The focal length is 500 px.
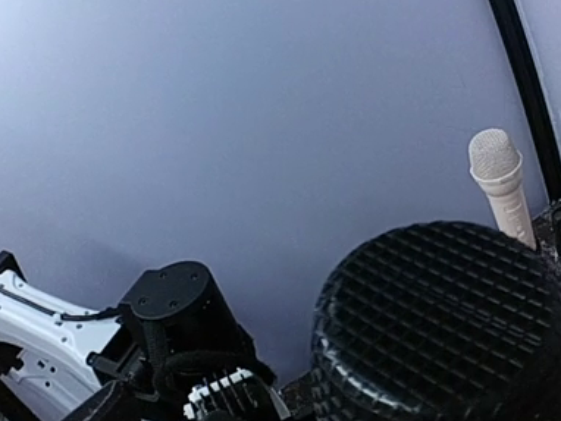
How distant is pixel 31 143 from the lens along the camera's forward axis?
0.615 meters

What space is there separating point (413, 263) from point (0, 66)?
0.659m

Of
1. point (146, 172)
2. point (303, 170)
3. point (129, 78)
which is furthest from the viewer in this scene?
point (303, 170)

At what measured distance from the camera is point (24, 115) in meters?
0.601

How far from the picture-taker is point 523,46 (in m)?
0.723

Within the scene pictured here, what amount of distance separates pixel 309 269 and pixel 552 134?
0.488 metres

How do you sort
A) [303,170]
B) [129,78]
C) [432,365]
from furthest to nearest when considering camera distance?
[303,170] > [129,78] > [432,365]

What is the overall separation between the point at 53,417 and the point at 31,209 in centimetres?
35.9

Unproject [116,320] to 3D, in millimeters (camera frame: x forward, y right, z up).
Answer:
(408, -140, -94)

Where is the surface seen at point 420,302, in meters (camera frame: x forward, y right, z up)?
(0.069, 0.020, -0.013)

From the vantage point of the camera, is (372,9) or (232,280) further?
(232,280)

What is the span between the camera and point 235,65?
0.650 meters

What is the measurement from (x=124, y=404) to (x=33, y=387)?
1.674 ft

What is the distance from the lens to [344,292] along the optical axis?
0.241 ft

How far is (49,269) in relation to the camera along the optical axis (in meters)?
0.674

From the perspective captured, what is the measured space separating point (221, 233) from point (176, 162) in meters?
0.123

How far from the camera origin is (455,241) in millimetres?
76

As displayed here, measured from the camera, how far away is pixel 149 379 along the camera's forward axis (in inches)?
14.20

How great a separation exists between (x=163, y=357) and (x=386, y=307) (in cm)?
26.1

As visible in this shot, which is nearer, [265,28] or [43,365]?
[43,365]

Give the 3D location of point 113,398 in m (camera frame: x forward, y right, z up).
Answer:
(0.093, -0.034, -0.038)

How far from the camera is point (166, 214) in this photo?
0.694 metres
